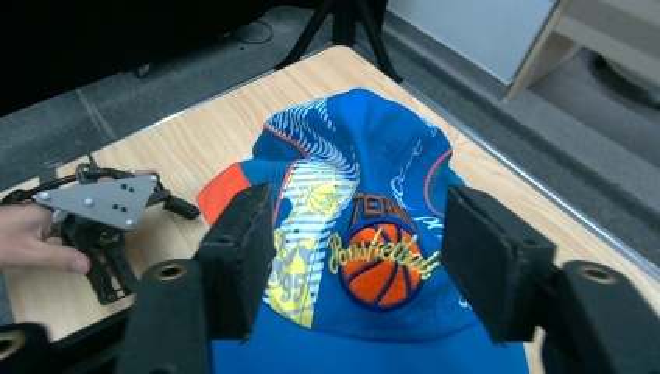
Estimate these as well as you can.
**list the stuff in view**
cap, wooden table, hand, black and grey mechanical device, gripper jaws, black stand legs, carpet

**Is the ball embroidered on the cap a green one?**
No, the embroidered ball is orange.

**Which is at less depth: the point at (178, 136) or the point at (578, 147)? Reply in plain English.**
Closer: the point at (178, 136)

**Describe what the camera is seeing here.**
A blue cap with a basketball design lies on a light wood table between two dark gripper jaws, while a hand at the left holds a black and grey mechanical device.

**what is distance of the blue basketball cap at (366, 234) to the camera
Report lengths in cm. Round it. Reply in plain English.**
About 12 centimeters from the camera.

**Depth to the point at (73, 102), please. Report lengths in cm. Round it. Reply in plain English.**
It's about 140 centimeters away.

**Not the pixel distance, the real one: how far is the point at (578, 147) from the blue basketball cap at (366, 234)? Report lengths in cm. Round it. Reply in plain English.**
Estimated: 153 centimeters.

